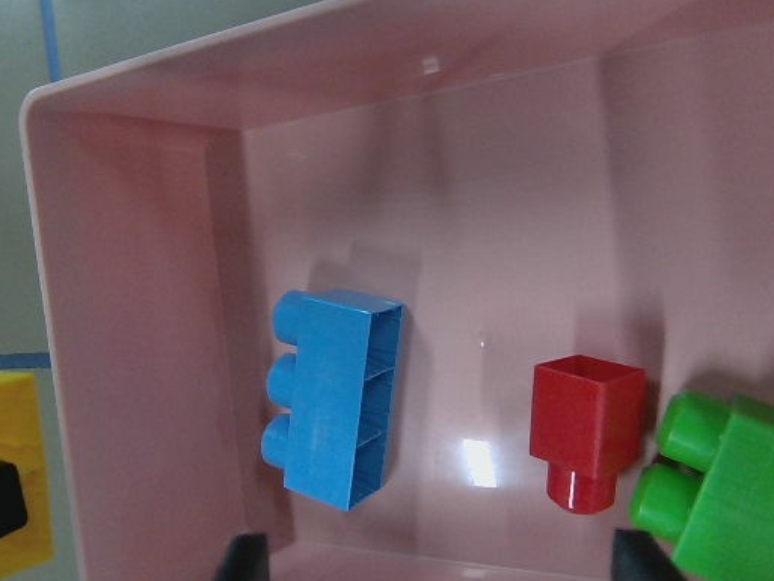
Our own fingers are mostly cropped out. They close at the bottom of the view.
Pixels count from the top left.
In the gripper's forward direction, the gap from the tips to the green block at pixel (740, 521) measures 8.3 cm.
The left/right displacement of the green block at pixel (740, 521) relative to the tool tip is 11.2 cm to the right.
